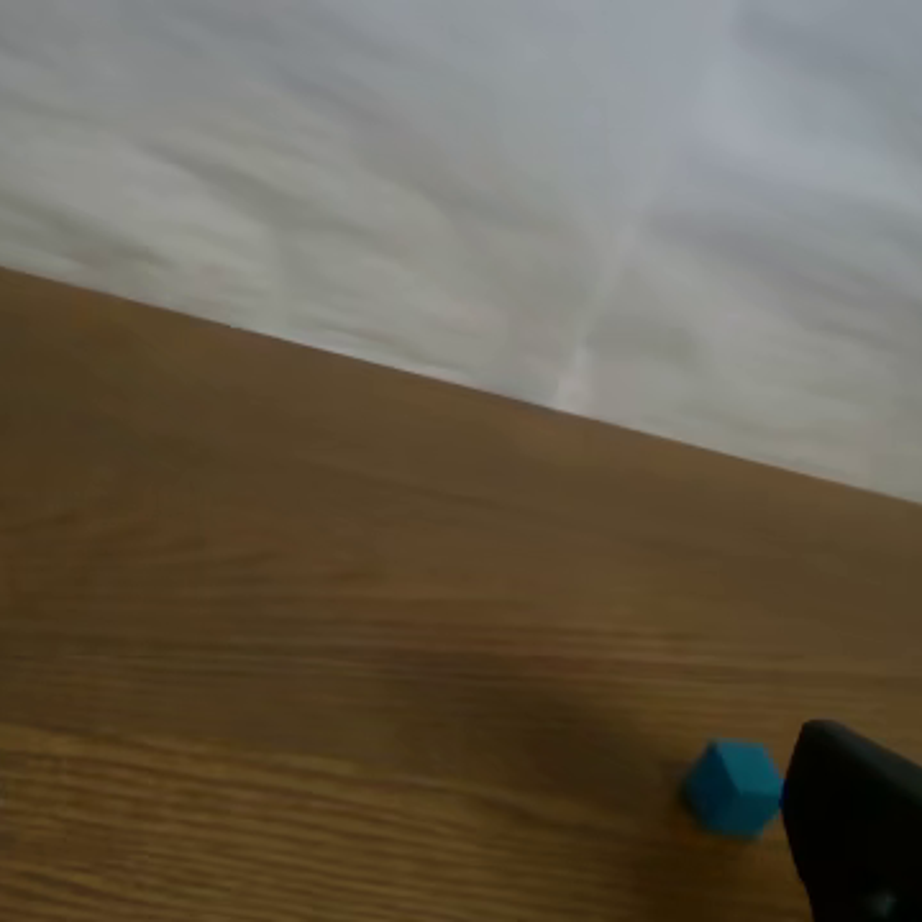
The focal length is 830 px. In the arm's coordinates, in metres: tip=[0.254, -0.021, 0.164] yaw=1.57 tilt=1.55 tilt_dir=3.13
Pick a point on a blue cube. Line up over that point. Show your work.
Blue cube: pixel (731, 784)
Spot straight below the gripper: below the image
Offset right in the image ≈ 0.188 m
Offset up in the image ≈ 0.175 m
Image right, in the arm's axes = (cos(yaw), sin(yaw)) = (cos(1.57), sin(1.57)) = (0.001, 1.000)
Image up, in the arm's axes = (-sin(yaw), cos(yaw)) = (-1.000, 0.001)
Move = offset right × image right + offset up × image up = 0.188 × (0.001, 1.000) + 0.175 × (-1.000, 0.001) = (-0.175, 0.188) m
Target = tip + move = (0.254, -0.021) + (-0.175, 0.188) = (0.079, 0.167) m
Length of the move = √((-0.175)² + 0.188²) = 0.257 m
Already lined up (within 0.02 m)? 0.257 ≥ 0.02, so no
